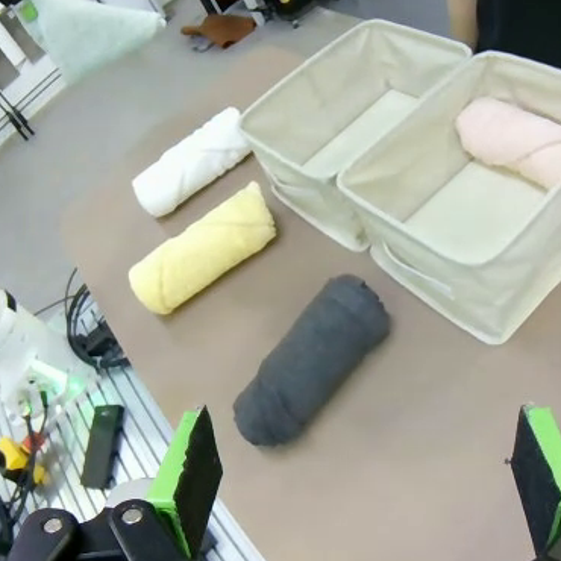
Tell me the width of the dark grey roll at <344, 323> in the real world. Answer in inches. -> Just about 3.0 inches.
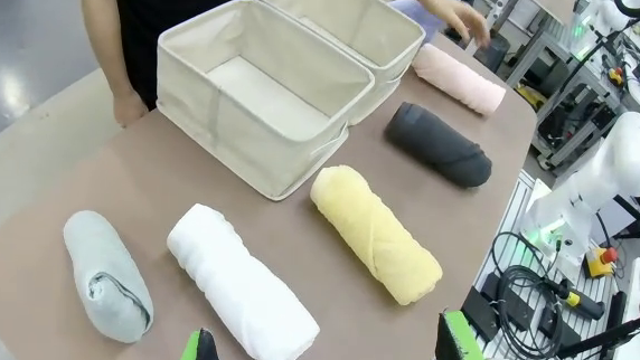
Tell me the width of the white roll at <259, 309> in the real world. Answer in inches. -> Just about 3.3 inches.
